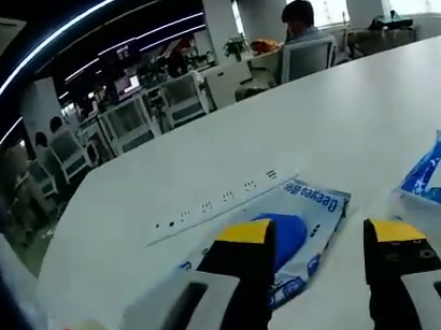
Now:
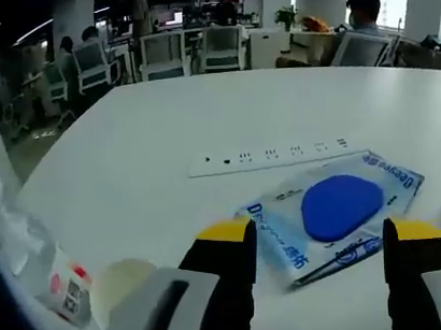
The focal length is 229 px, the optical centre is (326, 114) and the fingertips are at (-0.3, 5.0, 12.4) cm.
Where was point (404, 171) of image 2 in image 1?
[327, 193]
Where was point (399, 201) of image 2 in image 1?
[323, 230]
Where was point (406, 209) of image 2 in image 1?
[330, 238]
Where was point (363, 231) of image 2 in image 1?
[283, 273]
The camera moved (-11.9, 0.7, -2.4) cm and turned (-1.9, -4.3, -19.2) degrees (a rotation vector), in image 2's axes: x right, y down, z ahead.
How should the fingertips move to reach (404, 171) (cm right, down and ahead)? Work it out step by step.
Match in image 1: (327, 193)
Lens distortion: too large to triangulate
Depth ≈ 30.0 cm
Right of the camera ≈ 11.0 cm
Down from the camera ≈ 8.0 cm
Offset = (right, down, depth) - fingertips = (11.0, 8.0, 30.0) - (-0.3, 5.0, 12.4) = (11.3, 3.0, 17.6) cm
Between the fingers? no
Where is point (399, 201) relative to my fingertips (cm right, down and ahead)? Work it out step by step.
Match in image 1: (323, 230)
Lens distortion: too large to triangulate
Depth ≈ 26.2 cm
Right of the camera ≈ 9.2 cm
Down from the camera ≈ 10.9 cm
Offset = (right, down, depth) - fingertips = (9.2, 10.9, 26.2) - (-0.3, 5.0, 12.4) = (9.5, 5.9, 13.8) cm
Between the fingers? no
